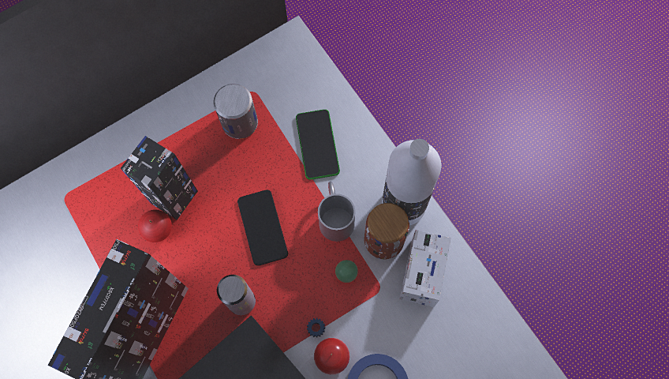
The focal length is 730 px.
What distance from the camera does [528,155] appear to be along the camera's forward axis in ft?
7.964

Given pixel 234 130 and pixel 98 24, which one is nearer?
pixel 98 24

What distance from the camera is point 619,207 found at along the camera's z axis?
2369 mm

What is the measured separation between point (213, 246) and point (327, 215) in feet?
0.757

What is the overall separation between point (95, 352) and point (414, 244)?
581mm

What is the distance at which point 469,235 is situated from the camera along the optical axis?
7.695 feet

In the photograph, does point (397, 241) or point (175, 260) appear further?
point (175, 260)

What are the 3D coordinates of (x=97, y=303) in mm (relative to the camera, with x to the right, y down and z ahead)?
(-352, 169, 1082)

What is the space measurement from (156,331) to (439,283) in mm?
513

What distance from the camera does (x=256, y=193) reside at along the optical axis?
4.719 ft

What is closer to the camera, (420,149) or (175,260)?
(420,149)

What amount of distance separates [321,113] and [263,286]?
1.217 ft

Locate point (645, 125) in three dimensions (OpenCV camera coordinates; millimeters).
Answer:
(1049, -214, 2455)

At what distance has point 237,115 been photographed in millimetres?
1380

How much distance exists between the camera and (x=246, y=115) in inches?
54.88

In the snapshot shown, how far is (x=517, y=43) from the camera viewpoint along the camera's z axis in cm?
255.5

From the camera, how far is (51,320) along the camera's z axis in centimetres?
137.7
